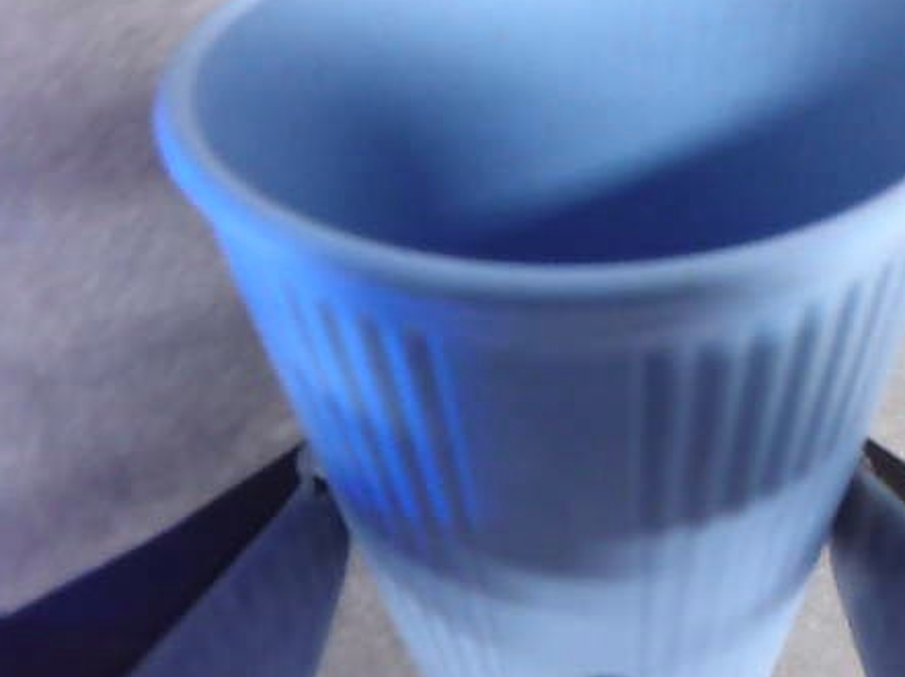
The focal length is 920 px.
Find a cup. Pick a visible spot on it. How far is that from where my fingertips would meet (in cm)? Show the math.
Where the fingertips would meet: at (590, 446), depth ~ 13.4 cm
Cup: at (571, 193), depth ~ 13.6 cm
Ahead = object depth - fingertip depth = 13.6 - 13.4 = 0.2 cm
Right of the fingertips ~ -0.3 cm
Down from the fingertips ~ -3.7 cm
Total distance = sqrt(ahead**2 + right**2 + down**2) = sqrt(0.2**2 + (-0.3)**2 + (-3.7)**2) = 3.7 cm
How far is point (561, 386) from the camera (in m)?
0.07
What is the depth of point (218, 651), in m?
0.09
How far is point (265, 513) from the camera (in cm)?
9.9
